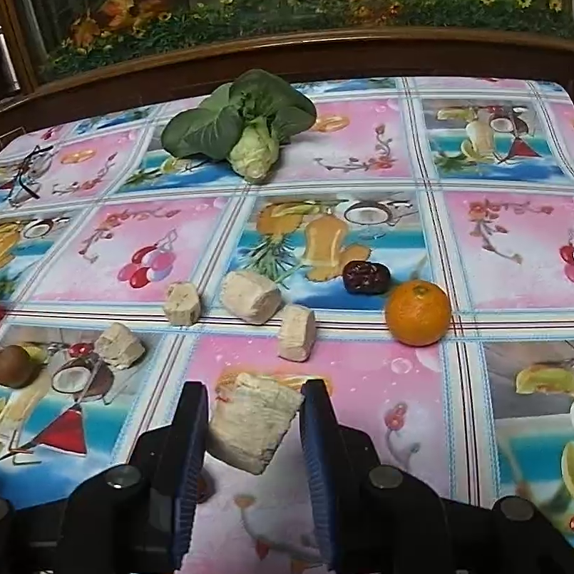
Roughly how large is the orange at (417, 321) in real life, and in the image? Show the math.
Actual span ~ 3.0 cm
Endpoints: (417, 280), (417, 346)
Span in pixels = 346 - 280 = 66 px
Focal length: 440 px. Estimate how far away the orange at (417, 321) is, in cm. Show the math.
Depth = focal length * actual span / span in pixels = 440 * 3.0 / 66 = 20.0 cm
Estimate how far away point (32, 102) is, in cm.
124.4
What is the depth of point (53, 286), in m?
0.289
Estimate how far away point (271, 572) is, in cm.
13.0
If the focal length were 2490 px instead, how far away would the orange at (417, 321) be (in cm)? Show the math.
Depth = focal length * actual span / span in pixels = 2490 * 3.0 / 66 = 113.2 cm
